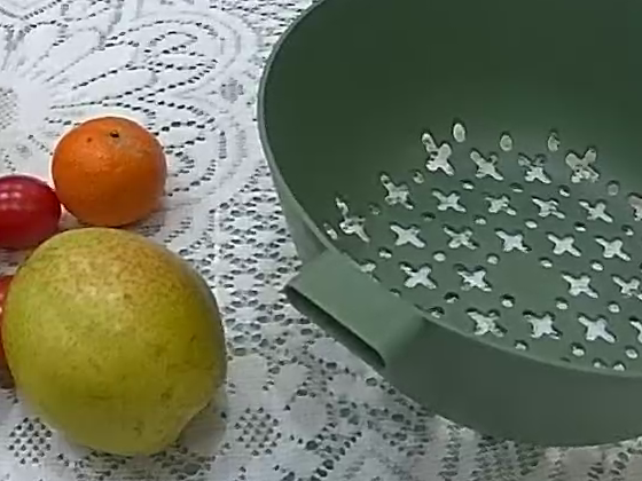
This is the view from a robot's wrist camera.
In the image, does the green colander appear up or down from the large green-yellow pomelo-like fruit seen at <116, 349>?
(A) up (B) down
A
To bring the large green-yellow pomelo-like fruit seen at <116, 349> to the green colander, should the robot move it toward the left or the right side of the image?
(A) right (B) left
A
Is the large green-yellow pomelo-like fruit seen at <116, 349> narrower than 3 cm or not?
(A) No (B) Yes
A
